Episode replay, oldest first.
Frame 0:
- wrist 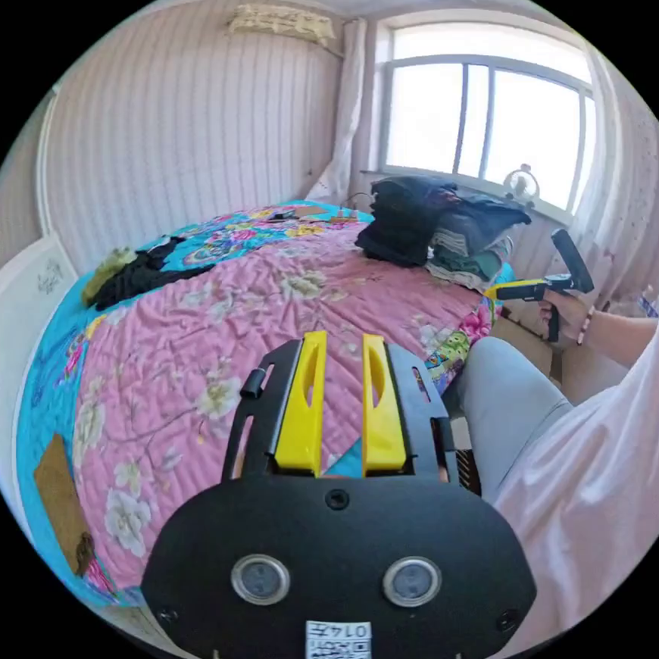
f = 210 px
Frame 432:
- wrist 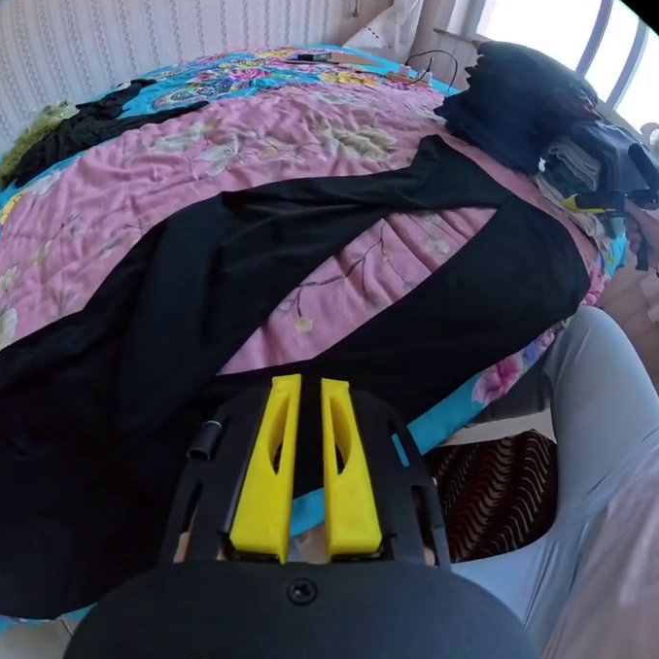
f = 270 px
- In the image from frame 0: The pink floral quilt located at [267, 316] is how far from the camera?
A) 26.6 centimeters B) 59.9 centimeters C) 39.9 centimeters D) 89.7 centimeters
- B
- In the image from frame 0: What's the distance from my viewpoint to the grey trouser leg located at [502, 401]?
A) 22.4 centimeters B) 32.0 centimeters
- B
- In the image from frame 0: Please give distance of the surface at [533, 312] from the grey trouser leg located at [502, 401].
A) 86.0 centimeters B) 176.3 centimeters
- B
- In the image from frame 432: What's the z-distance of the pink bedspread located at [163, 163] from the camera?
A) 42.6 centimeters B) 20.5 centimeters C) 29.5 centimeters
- A
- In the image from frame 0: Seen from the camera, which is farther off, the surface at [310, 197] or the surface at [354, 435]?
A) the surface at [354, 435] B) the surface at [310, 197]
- B
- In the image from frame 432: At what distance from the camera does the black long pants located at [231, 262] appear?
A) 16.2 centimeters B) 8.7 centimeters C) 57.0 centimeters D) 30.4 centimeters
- D
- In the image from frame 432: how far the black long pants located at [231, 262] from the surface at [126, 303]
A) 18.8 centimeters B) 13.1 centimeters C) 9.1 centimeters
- B
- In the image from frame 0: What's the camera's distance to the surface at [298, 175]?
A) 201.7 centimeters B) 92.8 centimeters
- A
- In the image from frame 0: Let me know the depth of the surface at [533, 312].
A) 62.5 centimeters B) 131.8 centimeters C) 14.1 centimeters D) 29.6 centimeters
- B
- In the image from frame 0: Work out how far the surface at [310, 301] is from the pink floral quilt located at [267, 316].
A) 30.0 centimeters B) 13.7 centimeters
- B
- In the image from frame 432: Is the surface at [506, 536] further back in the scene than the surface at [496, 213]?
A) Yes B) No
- B
